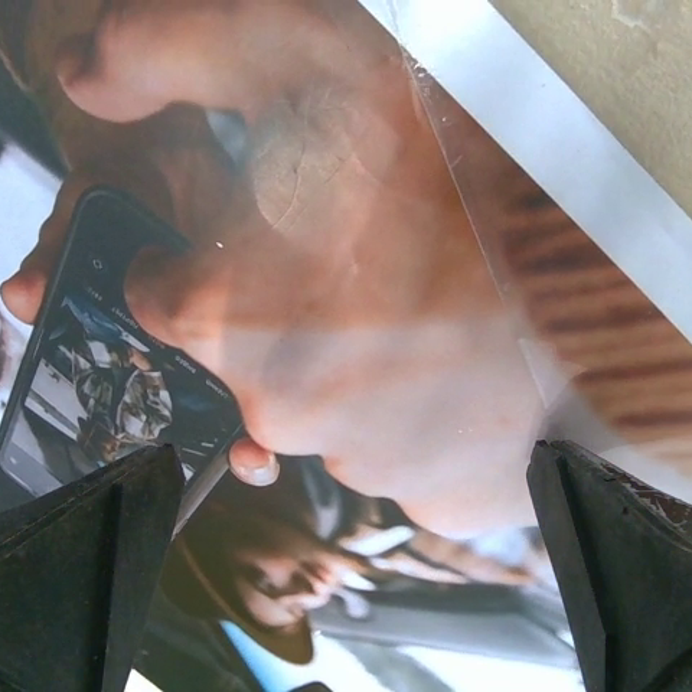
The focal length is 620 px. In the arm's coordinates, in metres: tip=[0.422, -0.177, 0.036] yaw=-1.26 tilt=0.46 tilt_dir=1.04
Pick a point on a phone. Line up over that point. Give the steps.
Phone: pixel (114, 395)
Spot straight below the gripper: (383, 418)
Gap right in the image ≈ -0.086 m
Gap up in the image ≈ -0.009 m, after correcting for the viewing angle (in raw pixels, the point is above the landing spot)
Image right, in the arm's axes = (cos(yaw), sin(yaw)) = (cos(-1.26), sin(-1.26)) = (0.306, -0.952)
Image up, in the arm's axes = (-sin(yaw), cos(yaw)) = (0.952, 0.306)
Move = gap right × image right + gap up × image up = -0.086 × (0.306, -0.952) + (-0.009) × (0.952, 0.306) = (-0.035, 0.079) m
Goal = tip + move = (0.422, -0.177) + (-0.035, 0.079) = (0.387, -0.098) m
Distance to move = √((-0.035)² + 0.079²) = 0.086 m
Already lined up (within 0.02 m)? 0.086 ≥ 0.02, so no
